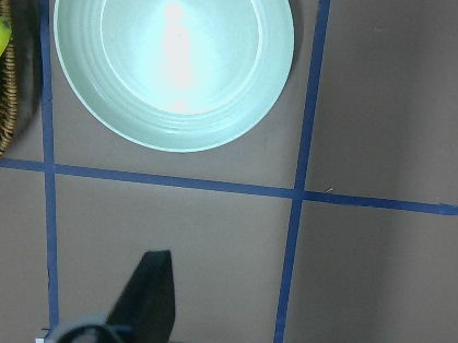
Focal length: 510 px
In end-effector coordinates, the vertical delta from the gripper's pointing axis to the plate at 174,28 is 7.0 centimeters up.
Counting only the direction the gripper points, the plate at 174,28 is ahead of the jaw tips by 29.3 centimeters.
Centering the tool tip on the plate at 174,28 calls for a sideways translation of 11.5 centimeters left.
